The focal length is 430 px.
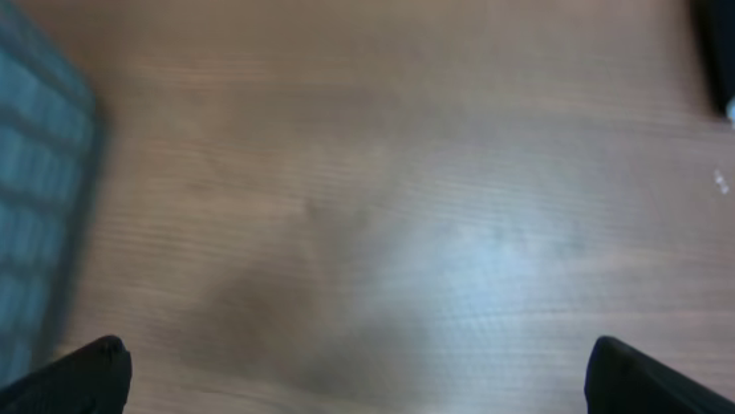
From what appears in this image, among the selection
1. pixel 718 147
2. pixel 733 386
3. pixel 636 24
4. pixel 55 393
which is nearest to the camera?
pixel 55 393

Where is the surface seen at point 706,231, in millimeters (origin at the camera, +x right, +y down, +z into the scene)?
(224, 16, 291)

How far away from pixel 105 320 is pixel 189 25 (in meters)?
0.230

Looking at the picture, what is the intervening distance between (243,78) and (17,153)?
0.156 m

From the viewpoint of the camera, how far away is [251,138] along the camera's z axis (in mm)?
313

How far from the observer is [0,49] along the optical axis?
0.658 ft

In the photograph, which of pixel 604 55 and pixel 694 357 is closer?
pixel 694 357

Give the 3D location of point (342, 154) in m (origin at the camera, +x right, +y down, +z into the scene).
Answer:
(-0.018, -0.037, 0.308)

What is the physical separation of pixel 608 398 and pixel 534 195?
0.761 ft

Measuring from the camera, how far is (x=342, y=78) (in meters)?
0.321

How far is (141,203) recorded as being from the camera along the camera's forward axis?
0.304m

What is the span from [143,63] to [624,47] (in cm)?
36.3

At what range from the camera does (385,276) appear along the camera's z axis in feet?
0.949

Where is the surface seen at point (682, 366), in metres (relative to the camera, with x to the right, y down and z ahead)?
(0.197, 0.100, 0.273)

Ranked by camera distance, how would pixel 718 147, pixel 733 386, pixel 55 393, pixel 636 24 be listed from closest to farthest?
pixel 55 393
pixel 733 386
pixel 718 147
pixel 636 24

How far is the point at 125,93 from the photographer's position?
12.75 inches

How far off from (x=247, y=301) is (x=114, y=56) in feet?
0.730

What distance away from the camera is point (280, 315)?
28.5 cm

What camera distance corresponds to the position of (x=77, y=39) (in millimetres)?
336

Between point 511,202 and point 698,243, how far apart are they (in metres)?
0.123

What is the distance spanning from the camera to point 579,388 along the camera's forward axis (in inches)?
3.57

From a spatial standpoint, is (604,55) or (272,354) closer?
(272,354)

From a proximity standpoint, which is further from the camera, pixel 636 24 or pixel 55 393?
pixel 636 24
